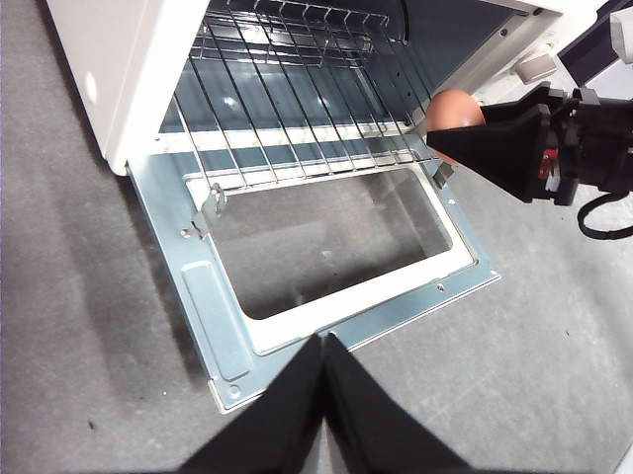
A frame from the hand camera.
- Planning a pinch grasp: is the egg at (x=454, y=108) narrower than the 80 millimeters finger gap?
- Yes.
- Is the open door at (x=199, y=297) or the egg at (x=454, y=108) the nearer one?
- The open door.
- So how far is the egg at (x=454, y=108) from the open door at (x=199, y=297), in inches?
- Around 8.9 inches.
